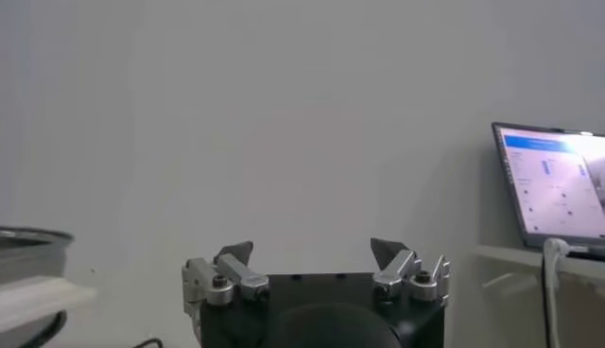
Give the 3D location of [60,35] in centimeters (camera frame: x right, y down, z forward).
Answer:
(-46.3, -27.2, 58.3)

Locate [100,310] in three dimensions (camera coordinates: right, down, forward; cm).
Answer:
(-36.6, 23.5, 55.3)

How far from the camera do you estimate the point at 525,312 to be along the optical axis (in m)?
0.629

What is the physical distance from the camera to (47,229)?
21.99 inches

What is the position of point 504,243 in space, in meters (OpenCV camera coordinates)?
(0.417, 0.133, 0.645)

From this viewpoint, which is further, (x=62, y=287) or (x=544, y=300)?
(x=544, y=300)

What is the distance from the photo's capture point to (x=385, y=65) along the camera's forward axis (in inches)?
25.95

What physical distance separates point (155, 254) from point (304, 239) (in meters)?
0.279

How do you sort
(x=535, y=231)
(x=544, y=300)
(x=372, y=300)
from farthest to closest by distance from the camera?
(x=535, y=231)
(x=544, y=300)
(x=372, y=300)

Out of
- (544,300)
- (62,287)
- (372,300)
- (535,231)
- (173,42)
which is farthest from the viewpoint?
(173,42)

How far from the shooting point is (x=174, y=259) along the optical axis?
575 millimetres

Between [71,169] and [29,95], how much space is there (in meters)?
0.157

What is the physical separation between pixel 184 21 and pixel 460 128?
610 mm

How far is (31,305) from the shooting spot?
0.607 ft

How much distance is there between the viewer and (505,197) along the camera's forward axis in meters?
0.660

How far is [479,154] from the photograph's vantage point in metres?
0.665

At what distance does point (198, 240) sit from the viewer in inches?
22.97

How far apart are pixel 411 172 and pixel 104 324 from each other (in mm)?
647

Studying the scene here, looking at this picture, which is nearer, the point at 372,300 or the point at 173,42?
the point at 372,300

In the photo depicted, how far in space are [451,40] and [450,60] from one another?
0.049 m

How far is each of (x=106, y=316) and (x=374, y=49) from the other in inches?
28.85

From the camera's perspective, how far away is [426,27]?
68.0cm
